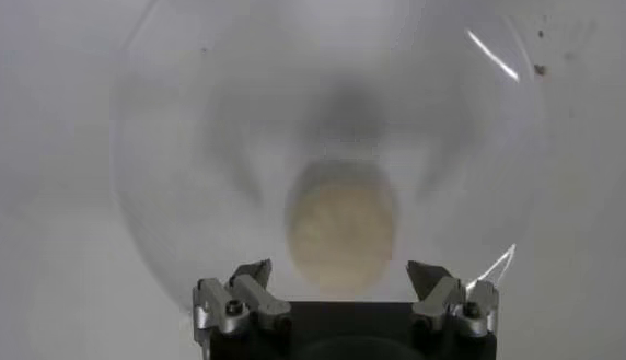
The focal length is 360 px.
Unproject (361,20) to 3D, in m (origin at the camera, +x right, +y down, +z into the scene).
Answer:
(0.036, -0.118, 0.264)

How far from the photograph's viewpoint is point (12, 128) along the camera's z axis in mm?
263

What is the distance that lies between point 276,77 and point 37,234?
21.0cm

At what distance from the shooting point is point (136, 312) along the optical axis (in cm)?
27.4

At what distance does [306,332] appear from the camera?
146 mm

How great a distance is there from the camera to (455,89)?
0.274 meters

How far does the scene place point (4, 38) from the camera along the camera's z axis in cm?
26.1

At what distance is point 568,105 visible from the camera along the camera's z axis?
290 millimetres

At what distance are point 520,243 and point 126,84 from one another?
32.7 centimetres

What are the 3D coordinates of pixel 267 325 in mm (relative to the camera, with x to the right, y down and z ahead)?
(-19, 59, 146)

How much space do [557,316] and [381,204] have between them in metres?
0.188

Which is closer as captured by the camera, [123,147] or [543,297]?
[123,147]

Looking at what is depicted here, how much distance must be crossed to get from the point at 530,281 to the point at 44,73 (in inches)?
16.25

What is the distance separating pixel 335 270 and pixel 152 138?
165mm

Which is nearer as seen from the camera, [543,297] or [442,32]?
[442,32]

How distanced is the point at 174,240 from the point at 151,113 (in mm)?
91

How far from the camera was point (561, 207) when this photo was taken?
293mm

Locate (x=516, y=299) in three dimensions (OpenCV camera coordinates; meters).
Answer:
(0.172, 0.101, 0.296)

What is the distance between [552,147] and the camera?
28.6cm

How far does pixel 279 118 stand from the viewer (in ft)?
0.883

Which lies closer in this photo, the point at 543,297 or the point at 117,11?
the point at 117,11
